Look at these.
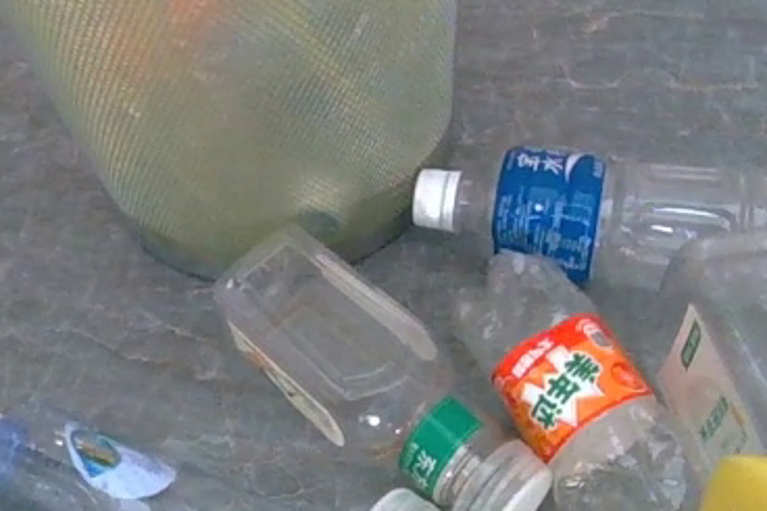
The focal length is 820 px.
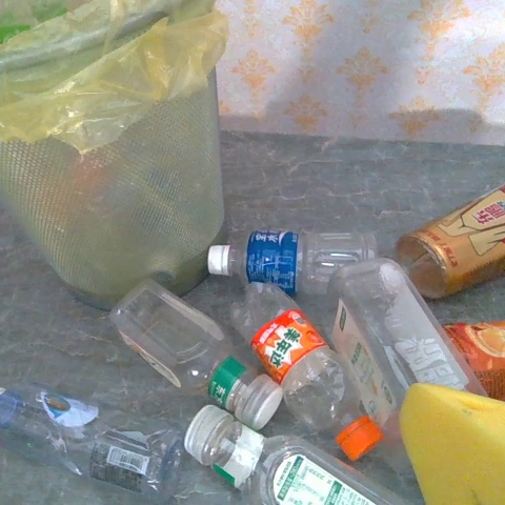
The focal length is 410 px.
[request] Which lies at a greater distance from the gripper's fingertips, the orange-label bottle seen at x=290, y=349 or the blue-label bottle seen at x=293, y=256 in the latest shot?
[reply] the blue-label bottle
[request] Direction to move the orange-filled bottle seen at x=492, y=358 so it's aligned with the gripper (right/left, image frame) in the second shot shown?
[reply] left
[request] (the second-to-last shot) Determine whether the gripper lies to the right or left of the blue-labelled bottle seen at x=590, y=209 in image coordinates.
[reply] left
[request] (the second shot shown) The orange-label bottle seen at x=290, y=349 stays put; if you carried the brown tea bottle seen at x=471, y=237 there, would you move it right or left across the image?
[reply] left
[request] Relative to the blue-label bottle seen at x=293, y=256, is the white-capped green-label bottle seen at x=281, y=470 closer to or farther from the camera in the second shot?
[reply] closer
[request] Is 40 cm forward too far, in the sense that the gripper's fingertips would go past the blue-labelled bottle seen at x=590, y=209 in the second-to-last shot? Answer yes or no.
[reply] yes
